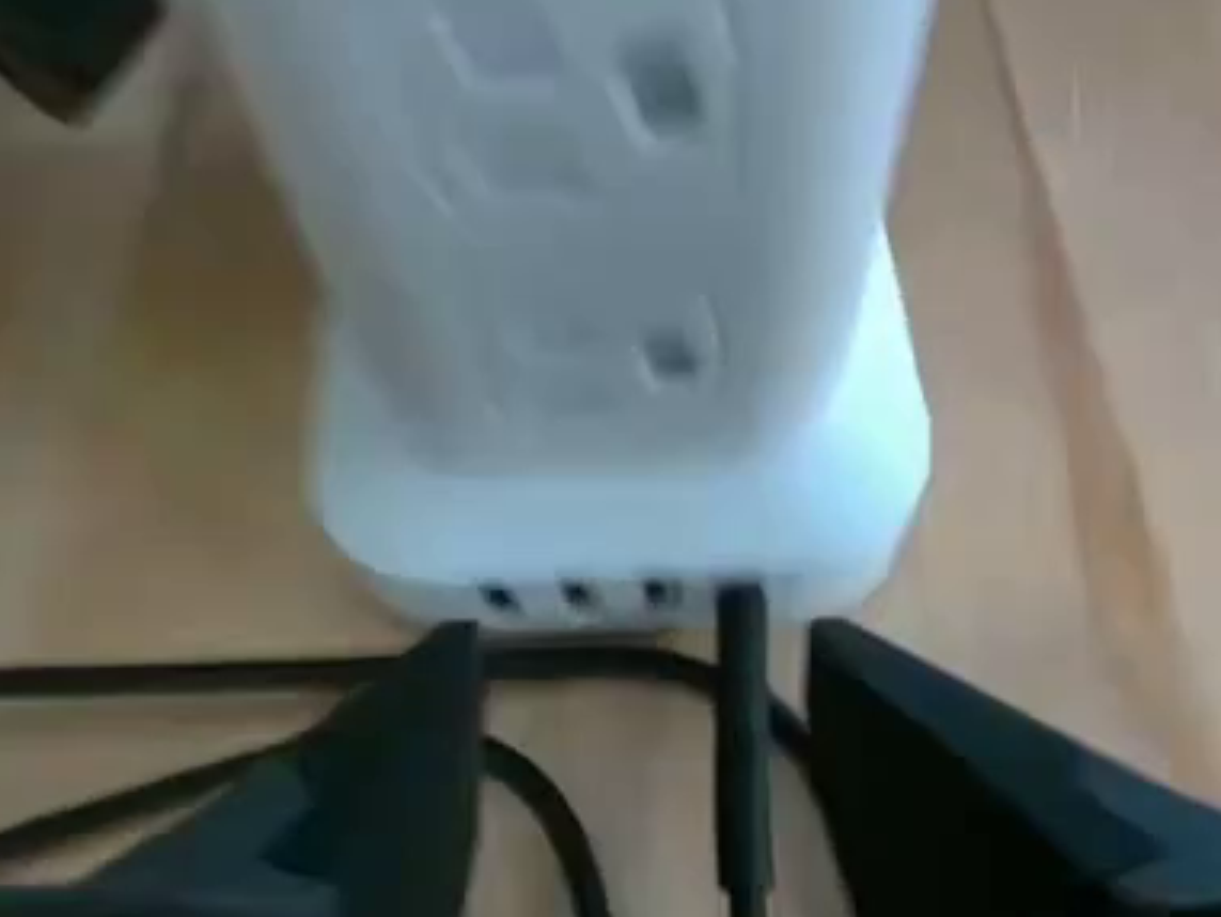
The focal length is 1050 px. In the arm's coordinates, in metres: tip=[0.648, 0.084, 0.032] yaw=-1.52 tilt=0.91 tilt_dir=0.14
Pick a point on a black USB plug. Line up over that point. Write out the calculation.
Black USB plug: pixel (738, 623)
Spot straight below the gripper: (665, 759)
Offset right in the image ≈ 0.010 m
Offset up in the image ≈ 0.012 m
Image right, in the arm's axes = (cos(yaw), sin(yaw)) = (cos(-1.52), sin(-1.52)) = (0.051, -0.999)
Image up, in the arm's axes = (-sin(yaw), cos(yaw)) = (0.999, 0.051)
Move = offset right * image right + offset up * image up = 0.010 * (0.051, -0.999) + 0.012 * (0.999, 0.051) = (0.012, -0.009) m
Target = tip + move = (0.648, 0.084) + (0.012, -0.009) = (0.660, 0.075) m
Length of the move = sqrt(0.012^2 + (-0.009)^2) = 0.015 m
Already lined up (within 0.02 m)? 0.015 < 0.02, so yes
